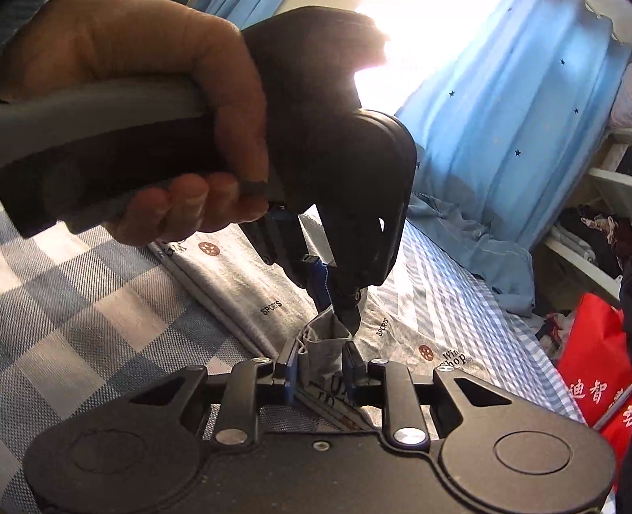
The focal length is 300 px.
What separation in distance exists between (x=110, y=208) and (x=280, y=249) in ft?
0.407

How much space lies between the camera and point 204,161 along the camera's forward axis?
101mm

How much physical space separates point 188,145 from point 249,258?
0.468ft

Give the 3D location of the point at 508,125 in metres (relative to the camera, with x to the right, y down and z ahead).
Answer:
(0.924, -0.656, 1.160)

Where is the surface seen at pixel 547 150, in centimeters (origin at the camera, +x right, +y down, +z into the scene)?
(113.4, -55.2, 111.6)

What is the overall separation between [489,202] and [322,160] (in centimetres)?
146.8

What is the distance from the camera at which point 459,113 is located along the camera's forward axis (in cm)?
120.1

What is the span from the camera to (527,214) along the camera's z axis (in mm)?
1213

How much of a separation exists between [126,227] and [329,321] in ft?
0.411

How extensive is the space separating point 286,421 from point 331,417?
23 millimetres

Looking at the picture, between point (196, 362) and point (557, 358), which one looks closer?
point (196, 362)

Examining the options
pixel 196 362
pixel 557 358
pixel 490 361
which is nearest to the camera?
pixel 196 362

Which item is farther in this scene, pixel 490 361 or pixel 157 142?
pixel 490 361

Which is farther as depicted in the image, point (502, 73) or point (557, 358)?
point (502, 73)

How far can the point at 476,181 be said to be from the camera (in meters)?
1.290

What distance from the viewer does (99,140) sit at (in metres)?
0.064

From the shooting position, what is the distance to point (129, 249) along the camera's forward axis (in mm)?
159

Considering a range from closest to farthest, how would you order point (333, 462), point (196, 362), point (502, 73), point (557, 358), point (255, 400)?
point (333, 462) < point (255, 400) < point (196, 362) < point (557, 358) < point (502, 73)

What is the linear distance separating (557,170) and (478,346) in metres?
1.279

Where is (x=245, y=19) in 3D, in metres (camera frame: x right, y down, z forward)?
(-0.346, -1.169, 1.122)

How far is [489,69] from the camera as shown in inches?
42.39

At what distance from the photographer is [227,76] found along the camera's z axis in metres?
0.088

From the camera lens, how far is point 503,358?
45.7cm
